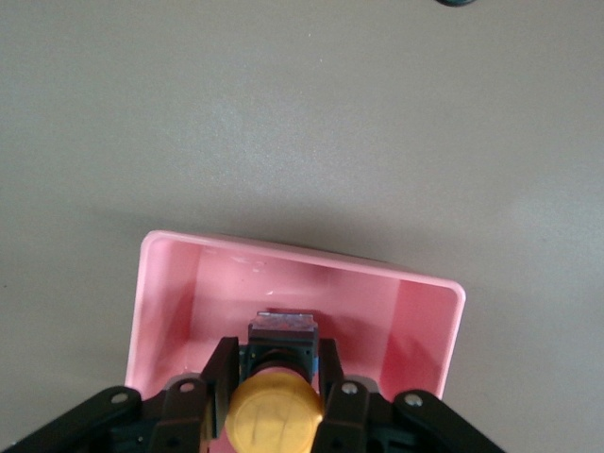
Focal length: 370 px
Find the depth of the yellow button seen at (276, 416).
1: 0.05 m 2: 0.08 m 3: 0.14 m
3
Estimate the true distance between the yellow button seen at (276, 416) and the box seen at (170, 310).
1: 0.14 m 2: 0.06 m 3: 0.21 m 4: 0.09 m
4
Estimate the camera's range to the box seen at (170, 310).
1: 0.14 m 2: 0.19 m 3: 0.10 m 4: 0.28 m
2
